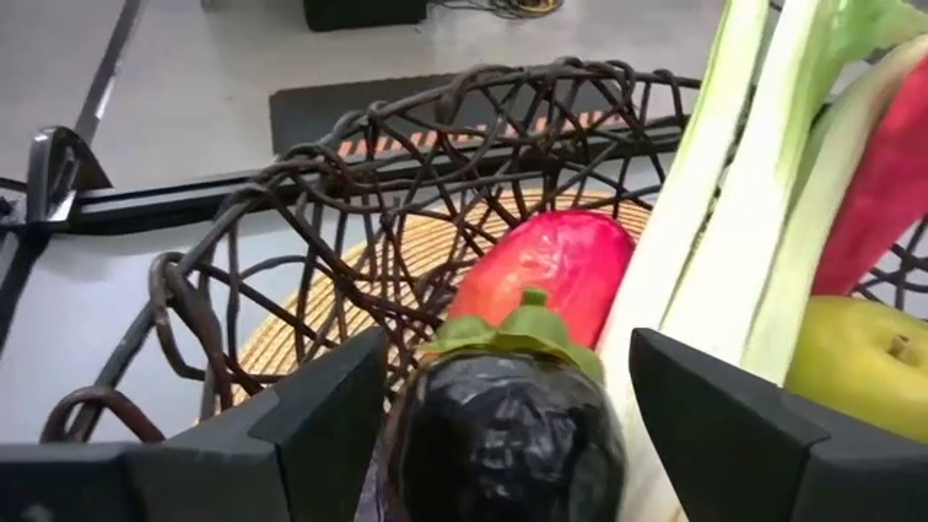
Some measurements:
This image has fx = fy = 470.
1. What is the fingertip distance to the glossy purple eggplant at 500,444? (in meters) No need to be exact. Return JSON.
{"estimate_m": 0.02}
